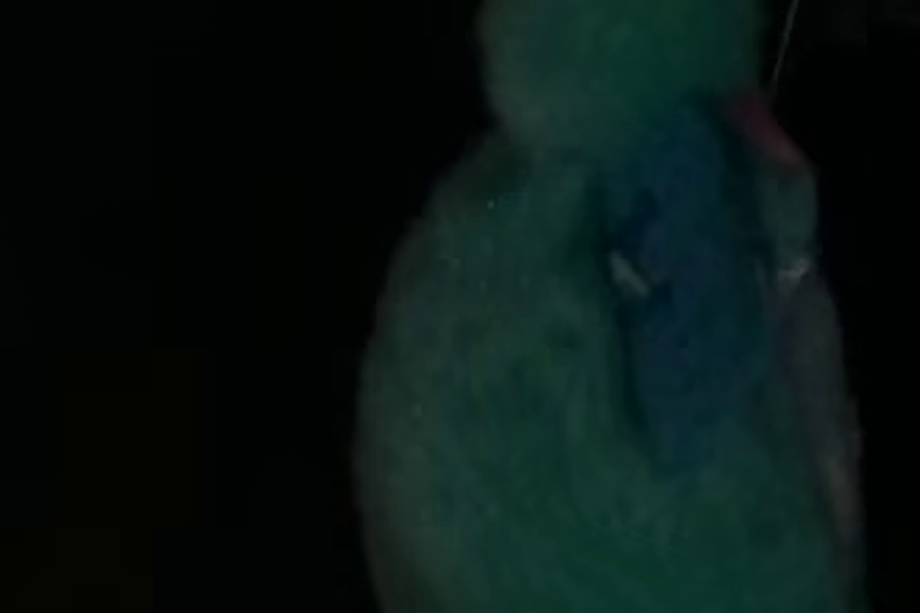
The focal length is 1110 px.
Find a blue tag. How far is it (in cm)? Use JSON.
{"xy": [687, 263], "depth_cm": 7.6}
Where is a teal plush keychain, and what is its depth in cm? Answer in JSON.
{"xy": [606, 458], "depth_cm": 8.0}
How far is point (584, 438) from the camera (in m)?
0.080
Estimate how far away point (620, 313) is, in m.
0.078
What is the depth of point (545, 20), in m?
0.067
